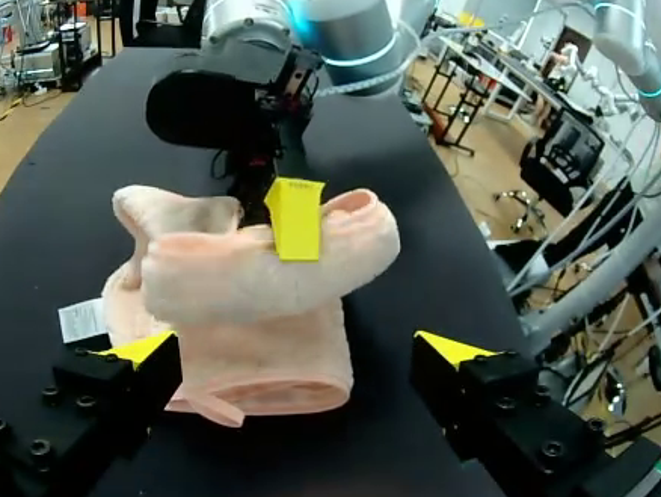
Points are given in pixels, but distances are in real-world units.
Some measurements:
- point (501,94) / point (207,35) distance: 437 centimeters
- depth diff point (417,183) - point (186,68): 32 centimeters
- point (417,183) to point (326,142) straight line: 15 centimeters
- point (326,142) depth estimate: 47 centimeters
- point (501,94) range from camera: 342 centimeters
- sensor-to-point (433,245) distance: 40 centimeters
- depth order point (112,206) vs point (207,35) - farther: point (112,206)
